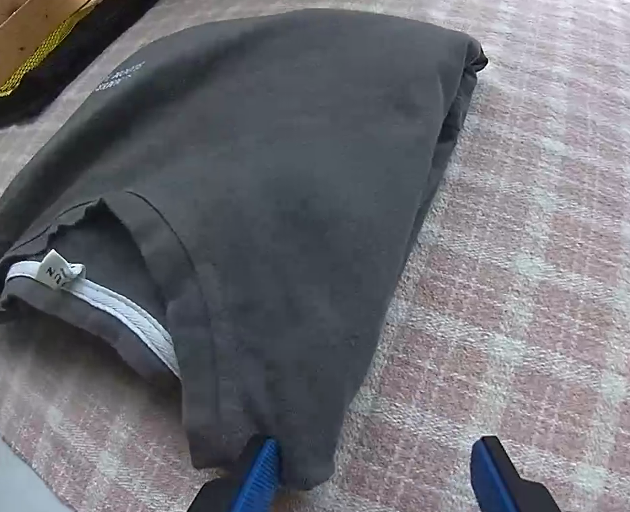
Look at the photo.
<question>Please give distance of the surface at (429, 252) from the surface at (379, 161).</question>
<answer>Between the surface at (429, 252) and the surface at (379, 161), the distance is 1.8 in.</answer>
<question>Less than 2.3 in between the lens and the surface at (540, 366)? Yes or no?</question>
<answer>No.</answer>
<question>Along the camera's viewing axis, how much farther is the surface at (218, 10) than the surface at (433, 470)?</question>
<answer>The surface at (218, 10) is more remote from the camera than the surface at (433, 470) by 9.1 in.</answer>
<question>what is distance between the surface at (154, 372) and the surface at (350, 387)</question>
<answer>The straight-line distance between the surface at (154, 372) and the surface at (350, 387) is 3.2 in.</answer>
